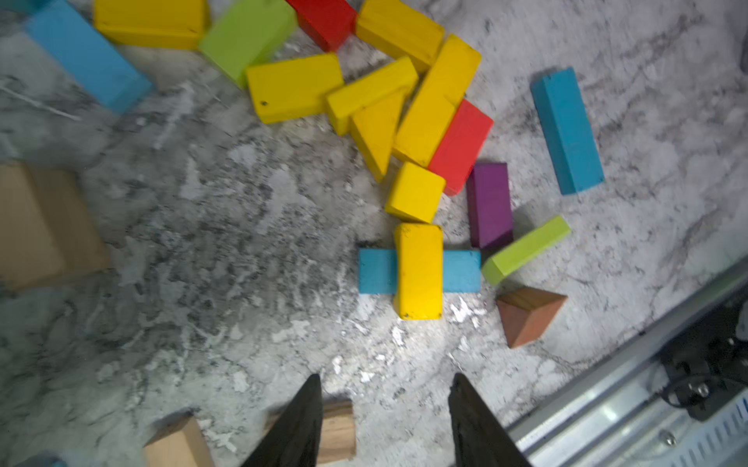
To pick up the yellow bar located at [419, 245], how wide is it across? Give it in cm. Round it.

About 3 cm.

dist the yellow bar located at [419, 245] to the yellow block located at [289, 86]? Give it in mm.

Straight line: 127 mm.

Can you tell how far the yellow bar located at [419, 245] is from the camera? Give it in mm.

I'd estimate 165 mm.

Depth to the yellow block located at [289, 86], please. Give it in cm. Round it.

I'd estimate 17 cm.

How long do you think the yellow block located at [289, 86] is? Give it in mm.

59 mm.

